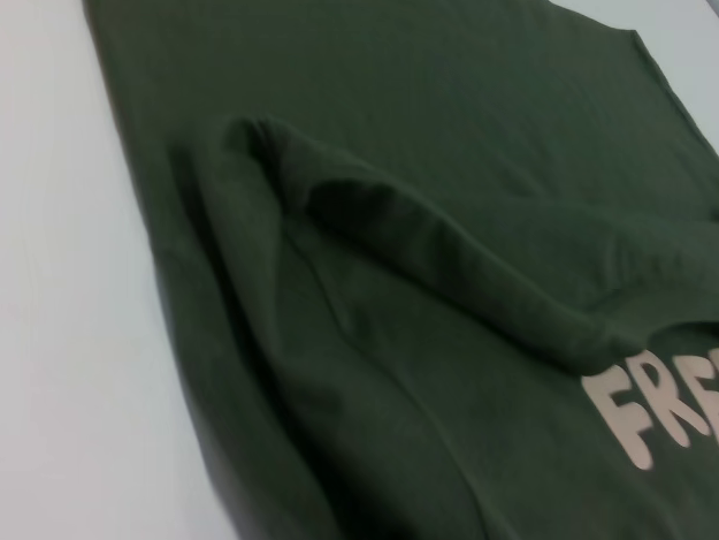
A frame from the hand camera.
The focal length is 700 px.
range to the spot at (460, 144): 364 millimeters
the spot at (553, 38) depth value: 520 millimeters
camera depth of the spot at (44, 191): 214 millimeters
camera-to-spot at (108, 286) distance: 208 millimeters
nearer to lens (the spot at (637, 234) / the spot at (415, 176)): The spot at (415, 176)
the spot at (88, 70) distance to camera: 251 millimeters
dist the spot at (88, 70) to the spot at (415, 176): 146 millimeters
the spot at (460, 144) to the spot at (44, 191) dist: 215 millimeters
